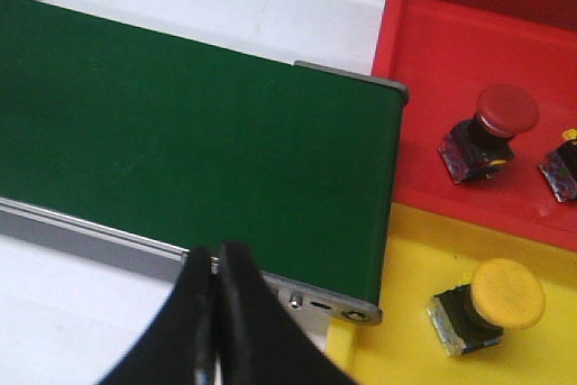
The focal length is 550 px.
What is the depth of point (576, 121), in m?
0.44
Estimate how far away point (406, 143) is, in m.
0.42
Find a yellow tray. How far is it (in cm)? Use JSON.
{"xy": [523, 377], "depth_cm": 33.9}
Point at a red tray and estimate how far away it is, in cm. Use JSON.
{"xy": [468, 26], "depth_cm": 49.1}
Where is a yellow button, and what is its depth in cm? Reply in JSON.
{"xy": [507, 295], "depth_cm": 29.0}
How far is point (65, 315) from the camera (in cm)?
35.5
